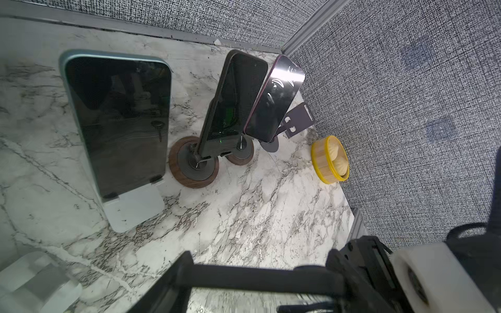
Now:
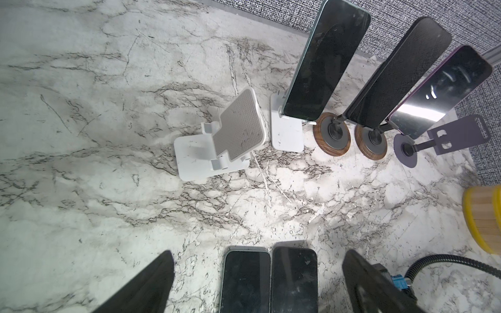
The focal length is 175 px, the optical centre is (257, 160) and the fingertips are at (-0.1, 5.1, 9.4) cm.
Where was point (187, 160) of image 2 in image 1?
out of view
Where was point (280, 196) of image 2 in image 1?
[154, 282]
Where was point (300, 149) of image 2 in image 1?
[160, 208]
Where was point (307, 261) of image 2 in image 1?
out of view
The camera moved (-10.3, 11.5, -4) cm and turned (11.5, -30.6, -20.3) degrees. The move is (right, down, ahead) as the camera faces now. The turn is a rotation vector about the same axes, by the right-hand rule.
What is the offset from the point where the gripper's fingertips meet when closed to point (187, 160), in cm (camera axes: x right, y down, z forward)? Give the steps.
In image 1: out of view, so can't triangulate
Depth by eye ≈ 26.1 cm
Right of the camera = (x - centre x) * depth / focal length = (187 - 257) * 26.1 / 175 = -10.4 cm
Down from the camera = (y - centre y) * depth / focal length = (160 - 160) * 26.1 / 175 = 0.0 cm
Offset = (right, down, depth) - fingertips = (-10.4, 0.0, 26.1) - (-0.1, 5.1, 9.4) = (-10.3, -5.1, 16.7) cm
Between the fingers? no
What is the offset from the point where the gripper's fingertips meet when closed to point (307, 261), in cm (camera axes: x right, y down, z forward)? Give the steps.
In image 1: out of view, so can't triangulate
Depth by eye ≈ 28.2 cm
Right of the camera ≈ 7.9 cm
Down from the camera ≈ 15.2 cm
Offset = (right, down, depth) - fingertips = (7.9, 15.2, 28.2) - (-0.1, 5.1, 9.4) = (8.0, 10.1, 18.8) cm
Between the fingers? no
